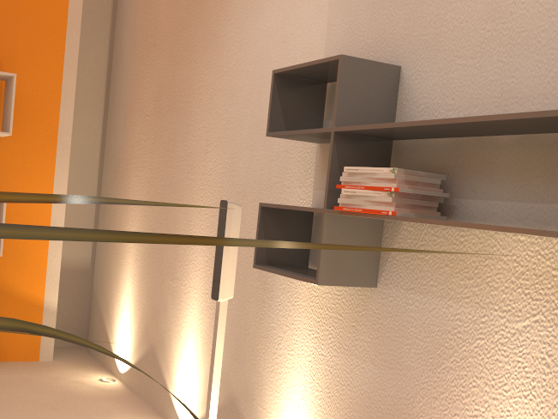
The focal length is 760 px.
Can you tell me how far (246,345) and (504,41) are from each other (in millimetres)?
1879

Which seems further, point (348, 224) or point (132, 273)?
point (132, 273)

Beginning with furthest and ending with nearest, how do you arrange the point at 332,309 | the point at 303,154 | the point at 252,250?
the point at 252,250
the point at 303,154
the point at 332,309

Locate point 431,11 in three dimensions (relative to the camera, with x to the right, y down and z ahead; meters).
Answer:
(0.51, -0.66, 2.63)

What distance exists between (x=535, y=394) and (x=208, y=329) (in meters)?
2.15

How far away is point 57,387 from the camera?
4.79 metres

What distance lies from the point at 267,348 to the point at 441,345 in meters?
1.14

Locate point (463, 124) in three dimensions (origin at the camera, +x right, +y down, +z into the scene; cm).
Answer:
(50, -23, 212)

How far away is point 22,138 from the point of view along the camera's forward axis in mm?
5311

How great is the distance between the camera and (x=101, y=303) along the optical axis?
18.7 ft

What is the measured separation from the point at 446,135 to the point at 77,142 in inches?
164

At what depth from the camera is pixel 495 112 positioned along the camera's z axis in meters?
2.34

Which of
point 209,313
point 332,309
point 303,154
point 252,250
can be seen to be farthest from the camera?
point 209,313

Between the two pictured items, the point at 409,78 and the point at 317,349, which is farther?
the point at 317,349

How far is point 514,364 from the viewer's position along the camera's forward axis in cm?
218

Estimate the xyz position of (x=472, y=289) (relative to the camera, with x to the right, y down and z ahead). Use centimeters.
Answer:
(58, 24, 235)

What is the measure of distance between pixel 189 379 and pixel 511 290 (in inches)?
92.1

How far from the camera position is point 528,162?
7.25 ft

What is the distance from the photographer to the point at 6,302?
5.31 meters

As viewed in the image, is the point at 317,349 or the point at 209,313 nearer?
the point at 317,349

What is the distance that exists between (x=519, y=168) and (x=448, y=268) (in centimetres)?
40

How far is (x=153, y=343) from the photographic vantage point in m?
4.65

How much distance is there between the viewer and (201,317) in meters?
4.07
